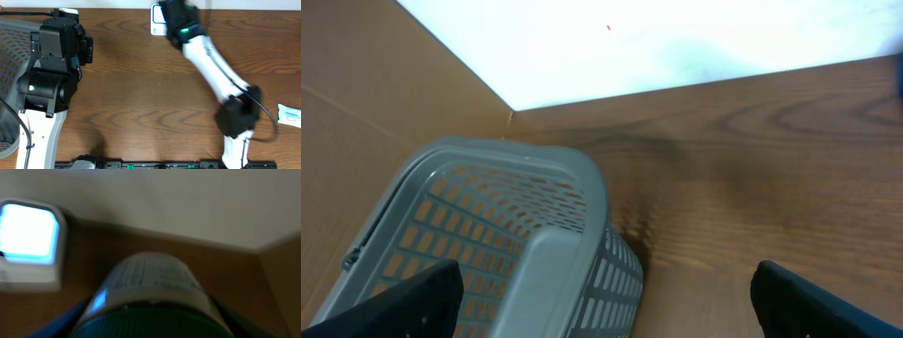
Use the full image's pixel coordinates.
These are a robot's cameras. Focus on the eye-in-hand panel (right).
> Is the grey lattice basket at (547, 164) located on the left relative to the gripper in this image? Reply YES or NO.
YES
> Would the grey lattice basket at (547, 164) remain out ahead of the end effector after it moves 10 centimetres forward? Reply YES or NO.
YES
